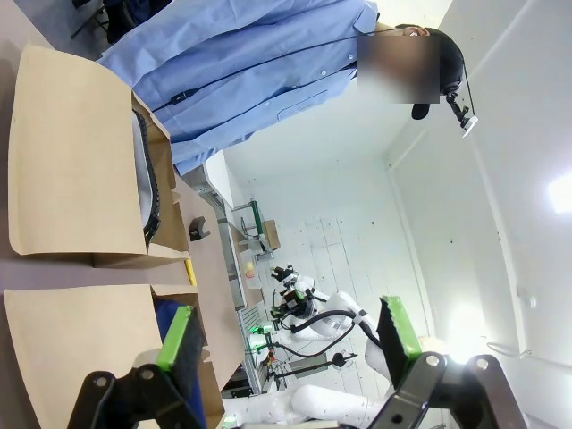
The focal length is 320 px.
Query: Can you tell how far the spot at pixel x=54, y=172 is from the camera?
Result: The spot at pixel x=54, y=172 sits 0.8 feet from the camera.
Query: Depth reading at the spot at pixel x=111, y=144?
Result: The distance between the lens and the spot at pixel x=111, y=144 is 1.1 feet.
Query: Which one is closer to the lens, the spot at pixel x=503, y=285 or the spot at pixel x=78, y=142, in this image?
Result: Comparing how far the spot at pixel x=503, y=285 and the spot at pixel x=78, y=142 are from the camera, the nearer is the spot at pixel x=78, y=142.
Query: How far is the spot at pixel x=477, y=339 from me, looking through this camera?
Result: From the viewpoint of this photo, the spot at pixel x=477, y=339 is 7.6 feet away.
